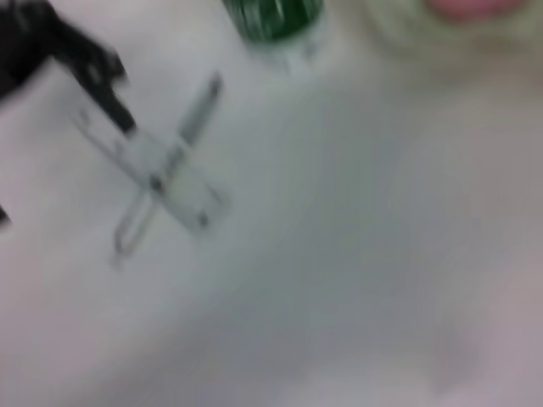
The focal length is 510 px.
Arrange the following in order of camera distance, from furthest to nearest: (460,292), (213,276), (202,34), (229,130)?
(202,34) → (229,130) → (213,276) → (460,292)

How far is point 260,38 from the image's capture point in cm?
31.9

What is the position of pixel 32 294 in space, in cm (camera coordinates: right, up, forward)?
(-15.4, -5.6, 32.7)

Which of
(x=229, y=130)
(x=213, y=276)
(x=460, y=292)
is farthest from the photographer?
(x=229, y=130)

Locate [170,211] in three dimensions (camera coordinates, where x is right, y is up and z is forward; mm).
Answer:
(-67, -4, 324)

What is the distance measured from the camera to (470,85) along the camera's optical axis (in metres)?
0.301

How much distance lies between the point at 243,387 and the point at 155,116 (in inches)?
7.72

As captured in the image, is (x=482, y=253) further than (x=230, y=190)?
No

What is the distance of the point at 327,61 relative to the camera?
13.37 inches

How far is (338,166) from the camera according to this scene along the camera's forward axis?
0.303 m

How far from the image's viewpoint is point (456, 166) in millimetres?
282

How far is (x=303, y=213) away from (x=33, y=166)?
0.686 ft

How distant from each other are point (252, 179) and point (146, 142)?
87mm

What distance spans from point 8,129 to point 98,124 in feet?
0.272

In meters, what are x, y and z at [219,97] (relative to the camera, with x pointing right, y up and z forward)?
(-0.040, 0.074, 0.353)

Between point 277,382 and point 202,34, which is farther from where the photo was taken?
point 202,34

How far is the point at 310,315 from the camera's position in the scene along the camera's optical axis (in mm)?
270

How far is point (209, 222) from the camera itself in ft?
1.025

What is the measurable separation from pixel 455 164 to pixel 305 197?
0.084 metres

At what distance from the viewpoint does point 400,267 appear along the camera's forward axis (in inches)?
10.55

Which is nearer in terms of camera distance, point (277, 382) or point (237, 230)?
point (277, 382)

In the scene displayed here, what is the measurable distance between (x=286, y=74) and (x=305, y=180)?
0.274ft

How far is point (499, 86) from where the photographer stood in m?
0.295
